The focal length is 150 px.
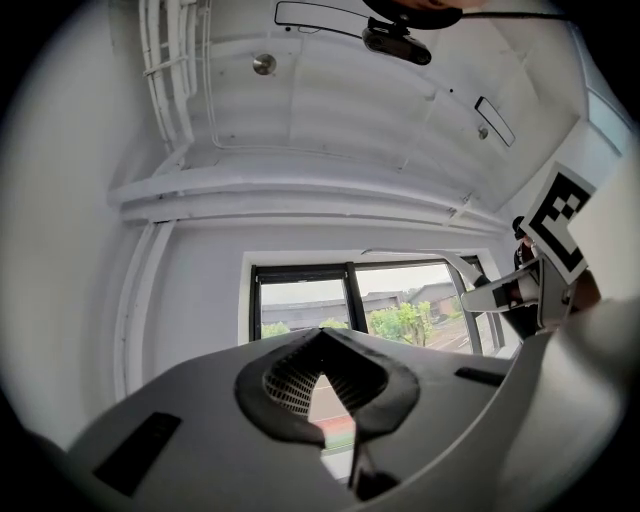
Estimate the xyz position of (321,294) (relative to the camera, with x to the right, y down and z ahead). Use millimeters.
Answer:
(18, 383, 1430)

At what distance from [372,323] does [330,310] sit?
0.434 metres

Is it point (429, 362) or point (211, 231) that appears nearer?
point (429, 362)

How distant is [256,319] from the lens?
1.124 meters

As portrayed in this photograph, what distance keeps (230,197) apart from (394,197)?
123.3 centimetres

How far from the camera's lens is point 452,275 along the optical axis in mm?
1785

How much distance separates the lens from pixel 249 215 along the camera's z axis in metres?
1.060

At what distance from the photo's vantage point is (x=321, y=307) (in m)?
1.382

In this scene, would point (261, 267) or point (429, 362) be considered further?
point (261, 267)

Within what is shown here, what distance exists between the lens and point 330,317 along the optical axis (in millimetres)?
1355

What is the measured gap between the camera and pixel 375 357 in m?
0.063

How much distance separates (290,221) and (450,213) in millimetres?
1639

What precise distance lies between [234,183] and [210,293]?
2.407ft

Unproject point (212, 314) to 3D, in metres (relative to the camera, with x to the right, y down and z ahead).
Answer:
(-0.692, 0.386, 0.820)

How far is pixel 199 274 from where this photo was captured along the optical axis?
3.020ft

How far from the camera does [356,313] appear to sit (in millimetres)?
1254

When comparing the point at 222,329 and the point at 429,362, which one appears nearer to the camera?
the point at 429,362
